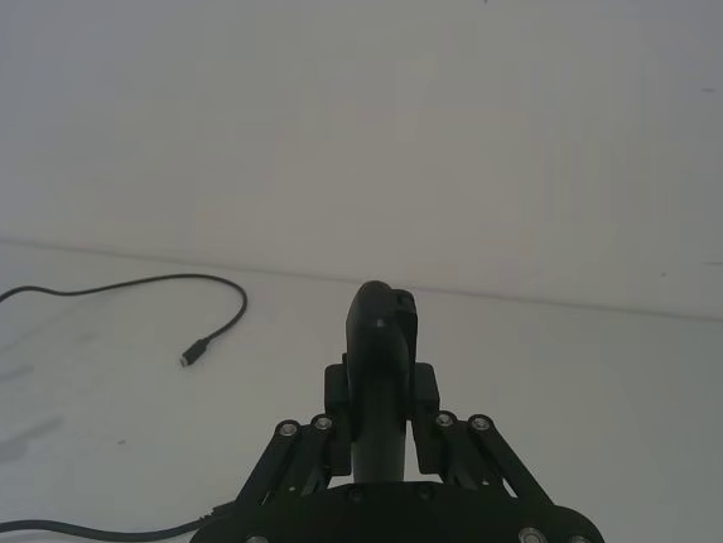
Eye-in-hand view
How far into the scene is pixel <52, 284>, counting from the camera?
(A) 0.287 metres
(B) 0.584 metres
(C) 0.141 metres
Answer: (B) 0.584 metres
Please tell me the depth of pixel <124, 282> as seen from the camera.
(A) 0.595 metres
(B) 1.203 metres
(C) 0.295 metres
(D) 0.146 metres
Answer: (A) 0.595 metres
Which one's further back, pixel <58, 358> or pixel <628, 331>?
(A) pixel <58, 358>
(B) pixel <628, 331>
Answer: (B) pixel <628, 331>
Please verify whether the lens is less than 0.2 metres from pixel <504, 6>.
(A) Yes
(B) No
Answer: (B) No
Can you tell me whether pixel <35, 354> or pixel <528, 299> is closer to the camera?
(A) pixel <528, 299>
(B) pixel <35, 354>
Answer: (B) pixel <35, 354>
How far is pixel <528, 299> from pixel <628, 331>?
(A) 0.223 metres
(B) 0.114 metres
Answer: (B) 0.114 metres
